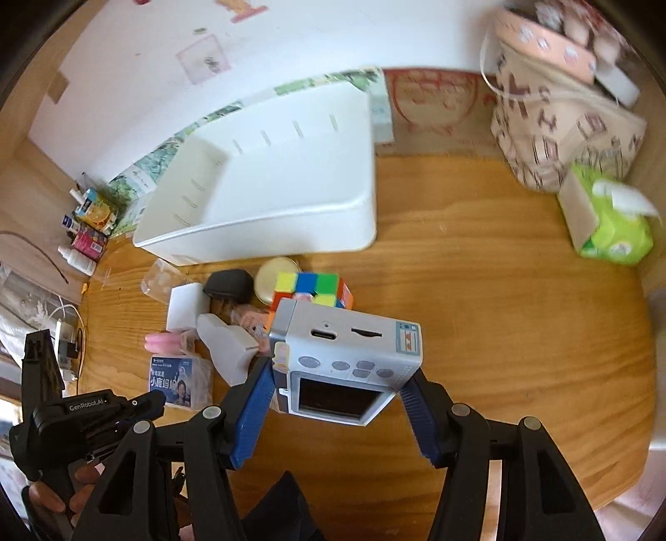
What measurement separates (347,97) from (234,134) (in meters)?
0.21

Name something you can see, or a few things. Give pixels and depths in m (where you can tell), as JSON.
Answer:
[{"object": "round tin", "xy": [271, 279]}, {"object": "green tissue pack", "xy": [608, 225]}, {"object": "table", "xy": [500, 312], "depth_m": 0.196}, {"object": "white bin", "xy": [271, 200], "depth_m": 0.322}, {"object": "colour cube", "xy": [312, 287], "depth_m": 0.196}]

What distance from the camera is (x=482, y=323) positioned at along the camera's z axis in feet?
0.65

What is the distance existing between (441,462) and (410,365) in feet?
0.13

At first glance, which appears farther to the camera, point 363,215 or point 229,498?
point 363,215

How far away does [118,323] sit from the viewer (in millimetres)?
396

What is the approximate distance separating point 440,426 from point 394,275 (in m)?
0.18

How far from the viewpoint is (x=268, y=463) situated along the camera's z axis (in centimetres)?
21.9

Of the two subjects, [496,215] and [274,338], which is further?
[496,215]

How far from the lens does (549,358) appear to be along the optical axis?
0.17m

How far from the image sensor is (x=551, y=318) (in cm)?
17.5

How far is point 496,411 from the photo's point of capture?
0.563 feet

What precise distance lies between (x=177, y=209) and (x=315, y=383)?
1.116 ft

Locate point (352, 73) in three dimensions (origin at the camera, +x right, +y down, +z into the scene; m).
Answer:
(0.021, -0.304, 0.256)

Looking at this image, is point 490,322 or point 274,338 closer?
point 274,338

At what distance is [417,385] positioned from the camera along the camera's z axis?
91 mm

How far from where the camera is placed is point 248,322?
0.23 metres

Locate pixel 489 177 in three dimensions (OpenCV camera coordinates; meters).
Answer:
(0.174, -0.134, 0.234)
